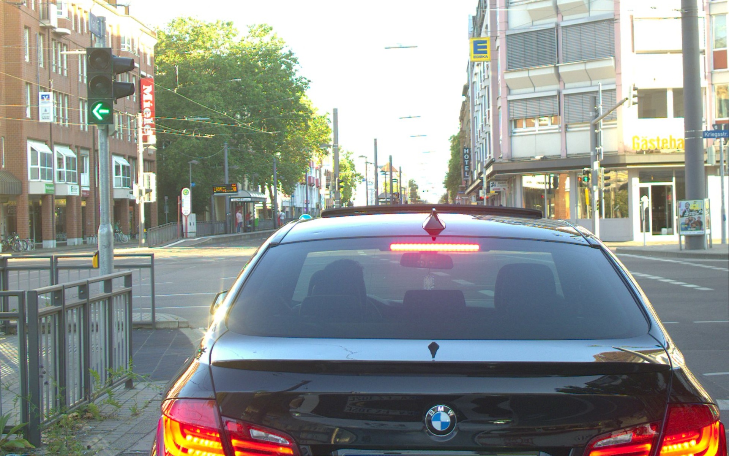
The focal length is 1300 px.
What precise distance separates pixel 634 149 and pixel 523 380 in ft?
177

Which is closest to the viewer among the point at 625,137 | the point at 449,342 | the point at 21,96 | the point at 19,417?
the point at 449,342

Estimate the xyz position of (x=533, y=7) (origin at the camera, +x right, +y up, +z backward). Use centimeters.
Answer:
(794, 995, -6026)

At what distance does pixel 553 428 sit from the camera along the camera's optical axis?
3431mm

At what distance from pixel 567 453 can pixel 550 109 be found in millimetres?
57065

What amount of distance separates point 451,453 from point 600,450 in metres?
0.38

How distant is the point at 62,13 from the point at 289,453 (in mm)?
78708

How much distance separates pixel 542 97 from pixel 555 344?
186 feet

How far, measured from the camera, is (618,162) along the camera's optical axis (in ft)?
184

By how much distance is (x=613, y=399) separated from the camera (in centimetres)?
330

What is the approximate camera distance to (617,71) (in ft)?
185

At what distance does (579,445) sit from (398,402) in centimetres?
47

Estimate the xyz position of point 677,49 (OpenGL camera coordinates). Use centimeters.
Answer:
(1373, 750, -5655)

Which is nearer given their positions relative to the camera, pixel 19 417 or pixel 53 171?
pixel 19 417

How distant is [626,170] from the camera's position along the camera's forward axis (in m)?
57.2

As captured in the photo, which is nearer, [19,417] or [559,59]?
[19,417]

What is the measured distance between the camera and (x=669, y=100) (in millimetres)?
62852

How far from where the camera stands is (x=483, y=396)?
3.31 meters

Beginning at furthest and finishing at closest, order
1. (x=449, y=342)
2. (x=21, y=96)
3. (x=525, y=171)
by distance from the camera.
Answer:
(x=21, y=96), (x=525, y=171), (x=449, y=342)

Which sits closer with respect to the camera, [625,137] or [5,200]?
[625,137]

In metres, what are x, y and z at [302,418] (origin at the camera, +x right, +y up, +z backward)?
(-0.16, -0.51, -3.41)

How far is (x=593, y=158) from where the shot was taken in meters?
57.1

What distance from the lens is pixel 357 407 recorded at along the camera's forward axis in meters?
3.30
